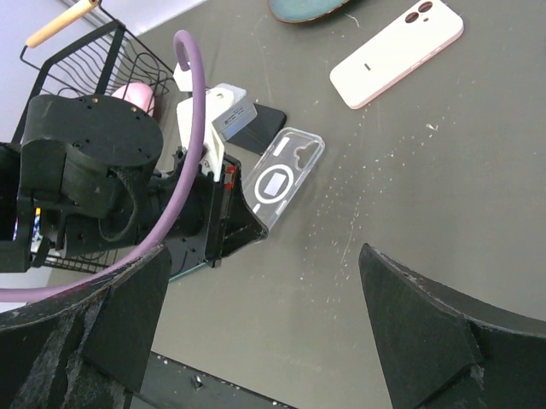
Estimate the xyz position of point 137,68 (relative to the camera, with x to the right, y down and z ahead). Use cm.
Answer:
(-33.3, -34.2, 81.7)

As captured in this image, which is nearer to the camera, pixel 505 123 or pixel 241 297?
pixel 505 123

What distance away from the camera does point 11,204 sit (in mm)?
205

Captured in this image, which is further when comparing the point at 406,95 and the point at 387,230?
the point at 406,95

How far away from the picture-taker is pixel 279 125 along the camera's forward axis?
0.479 metres

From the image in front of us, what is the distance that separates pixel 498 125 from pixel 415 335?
0.313 meters

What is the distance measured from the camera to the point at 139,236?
250 mm

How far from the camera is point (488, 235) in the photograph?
0.299m

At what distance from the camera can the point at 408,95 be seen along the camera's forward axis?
1.264 ft

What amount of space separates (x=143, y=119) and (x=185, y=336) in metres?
0.352

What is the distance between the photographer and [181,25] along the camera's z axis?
0.755 meters

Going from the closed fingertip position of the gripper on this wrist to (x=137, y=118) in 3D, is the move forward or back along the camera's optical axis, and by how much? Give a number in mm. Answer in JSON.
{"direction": "forward", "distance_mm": 52}

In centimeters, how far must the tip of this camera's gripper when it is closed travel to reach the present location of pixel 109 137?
11.2

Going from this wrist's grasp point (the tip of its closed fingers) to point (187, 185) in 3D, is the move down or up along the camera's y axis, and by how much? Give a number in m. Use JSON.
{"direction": "up", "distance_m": 0.034}

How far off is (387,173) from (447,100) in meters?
0.100

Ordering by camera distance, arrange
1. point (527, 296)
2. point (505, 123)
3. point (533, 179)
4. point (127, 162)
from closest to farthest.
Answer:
point (127, 162)
point (527, 296)
point (533, 179)
point (505, 123)

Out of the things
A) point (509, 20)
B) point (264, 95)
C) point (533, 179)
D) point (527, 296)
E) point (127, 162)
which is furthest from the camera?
point (264, 95)

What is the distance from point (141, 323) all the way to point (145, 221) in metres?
0.146

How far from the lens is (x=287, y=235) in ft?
1.374

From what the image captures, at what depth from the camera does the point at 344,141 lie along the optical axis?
0.415 metres

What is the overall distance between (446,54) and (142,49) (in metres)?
0.737

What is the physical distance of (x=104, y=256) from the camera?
63.1cm

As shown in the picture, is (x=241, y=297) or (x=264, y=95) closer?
(x=241, y=297)

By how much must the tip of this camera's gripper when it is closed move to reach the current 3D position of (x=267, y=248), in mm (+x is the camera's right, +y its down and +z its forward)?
(-3, 33, 282)

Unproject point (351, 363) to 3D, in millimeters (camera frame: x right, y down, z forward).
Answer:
(78, 155, 330)

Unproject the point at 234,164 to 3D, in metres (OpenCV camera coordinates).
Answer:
(-0.032, -0.036, 0.281)

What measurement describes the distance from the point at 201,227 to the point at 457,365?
0.239 m
